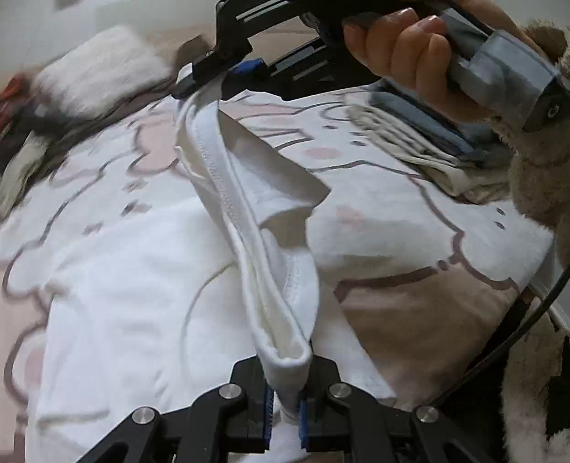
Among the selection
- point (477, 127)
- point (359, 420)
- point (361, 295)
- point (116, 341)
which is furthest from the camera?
point (477, 127)

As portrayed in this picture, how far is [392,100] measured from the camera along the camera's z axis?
42.3 centimetres

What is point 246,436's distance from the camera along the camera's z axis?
0.063 meters

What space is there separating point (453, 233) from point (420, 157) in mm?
158

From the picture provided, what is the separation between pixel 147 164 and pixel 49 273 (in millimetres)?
228

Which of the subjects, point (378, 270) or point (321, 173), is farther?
point (321, 173)

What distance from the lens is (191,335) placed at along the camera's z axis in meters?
0.184

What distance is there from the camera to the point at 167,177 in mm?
356

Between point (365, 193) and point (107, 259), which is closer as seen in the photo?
point (107, 259)

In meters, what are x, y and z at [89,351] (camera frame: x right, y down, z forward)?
(-0.149, 0.086, 0.160)

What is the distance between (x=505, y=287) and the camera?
0.747 feet

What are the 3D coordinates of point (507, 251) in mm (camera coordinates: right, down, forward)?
(276, 15, 266)

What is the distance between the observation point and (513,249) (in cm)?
26.9

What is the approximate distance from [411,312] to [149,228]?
26.6 cm

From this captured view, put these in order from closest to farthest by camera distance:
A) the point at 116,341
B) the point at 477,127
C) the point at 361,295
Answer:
the point at 116,341, the point at 361,295, the point at 477,127

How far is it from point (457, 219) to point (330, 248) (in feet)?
0.612

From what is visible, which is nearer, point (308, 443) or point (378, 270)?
point (308, 443)

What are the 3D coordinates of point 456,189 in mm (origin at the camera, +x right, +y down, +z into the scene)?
(238, -65, 337)

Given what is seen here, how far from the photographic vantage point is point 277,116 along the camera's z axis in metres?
0.558

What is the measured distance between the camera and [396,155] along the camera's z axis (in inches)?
17.00

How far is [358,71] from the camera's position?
180 mm

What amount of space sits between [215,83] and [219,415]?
0.190m

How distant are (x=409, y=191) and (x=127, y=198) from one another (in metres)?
0.373
